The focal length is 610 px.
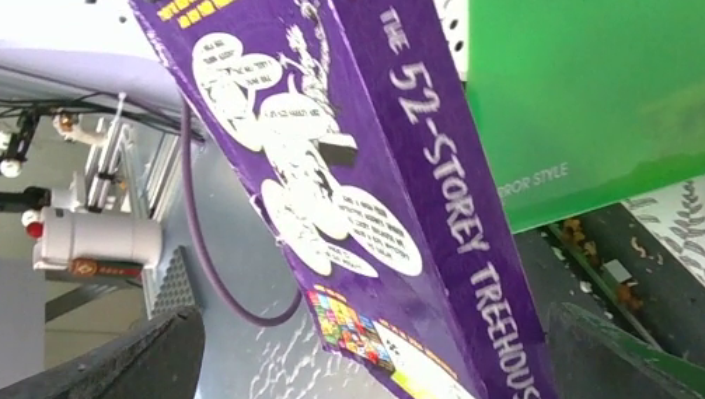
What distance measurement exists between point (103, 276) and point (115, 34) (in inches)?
20.12

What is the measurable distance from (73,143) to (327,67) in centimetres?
145.8

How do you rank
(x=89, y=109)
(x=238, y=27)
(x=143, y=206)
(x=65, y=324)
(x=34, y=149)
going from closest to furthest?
1. (x=238, y=27)
2. (x=89, y=109)
3. (x=143, y=206)
4. (x=34, y=149)
5. (x=65, y=324)

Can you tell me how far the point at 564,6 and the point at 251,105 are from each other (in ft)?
0.73

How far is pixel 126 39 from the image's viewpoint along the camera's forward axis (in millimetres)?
485

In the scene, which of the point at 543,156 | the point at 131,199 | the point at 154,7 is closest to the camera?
the point at 154,7

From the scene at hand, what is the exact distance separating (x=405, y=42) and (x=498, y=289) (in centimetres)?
6.1

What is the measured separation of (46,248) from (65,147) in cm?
66.9

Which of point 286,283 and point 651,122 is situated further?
point 286,283

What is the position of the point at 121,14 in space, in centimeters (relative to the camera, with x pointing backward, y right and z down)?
(-46.7, -17.2, -13.7)

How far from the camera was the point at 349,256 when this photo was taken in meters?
0.19

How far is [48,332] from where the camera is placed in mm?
2767

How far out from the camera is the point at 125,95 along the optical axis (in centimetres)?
81.1

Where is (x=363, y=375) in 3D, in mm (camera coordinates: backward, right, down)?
(-453, 9, 135)

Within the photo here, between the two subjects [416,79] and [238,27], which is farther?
[238,27]

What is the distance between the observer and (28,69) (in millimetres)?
745

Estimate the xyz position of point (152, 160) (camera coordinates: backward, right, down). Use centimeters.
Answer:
(-107.3, -34.7, -6.6)

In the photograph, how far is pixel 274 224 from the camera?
0.24 m

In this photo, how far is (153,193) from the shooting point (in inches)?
40.62

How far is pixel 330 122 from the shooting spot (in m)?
0.15

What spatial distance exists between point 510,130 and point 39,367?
8.238 ft

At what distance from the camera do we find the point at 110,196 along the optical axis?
134.6 centimetres
